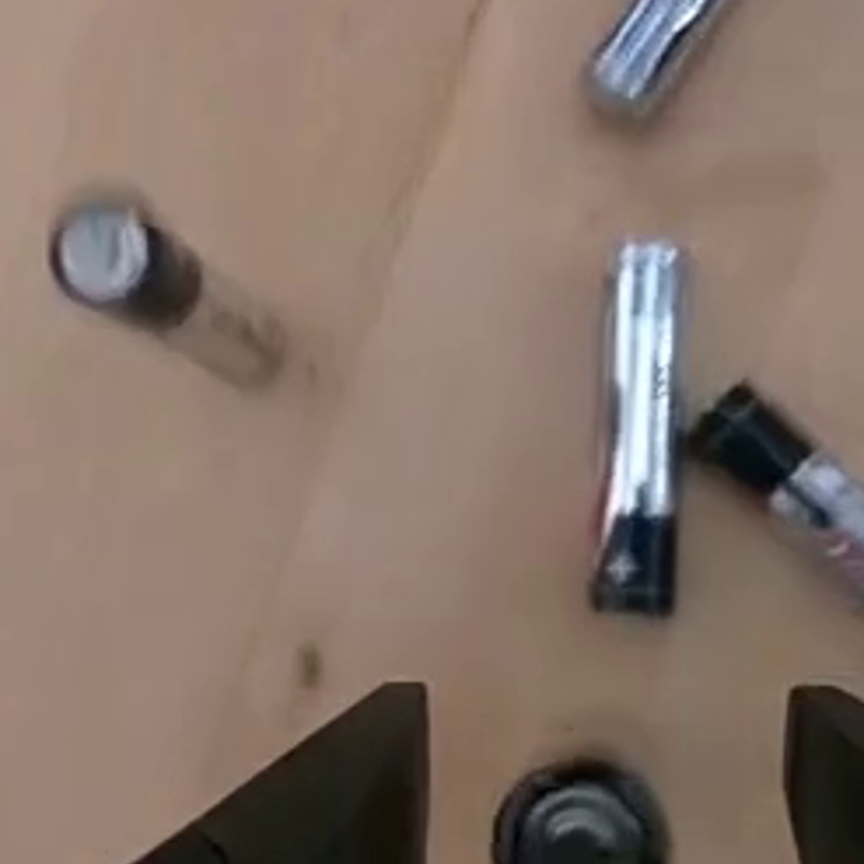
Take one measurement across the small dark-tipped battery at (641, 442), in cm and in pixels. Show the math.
Actual span ≈ 4.3 cm
Endpoints: (630, 613), (654, 243)
Span in the image = √((654 - 630)² + (613 - 243)²) = 371 px
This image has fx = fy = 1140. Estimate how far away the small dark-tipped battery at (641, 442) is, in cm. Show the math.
Distance = focal length × actual span / span in the image = 1140 × 4.3 / 371 = 13.2 cm
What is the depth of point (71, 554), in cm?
14.1
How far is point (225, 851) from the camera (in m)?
0.069
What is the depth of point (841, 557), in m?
0.130
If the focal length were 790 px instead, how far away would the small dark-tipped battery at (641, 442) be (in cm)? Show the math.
Distance = focal length × actual span / span in the image = 790 × 4.3 / 371 = 9.2 cm
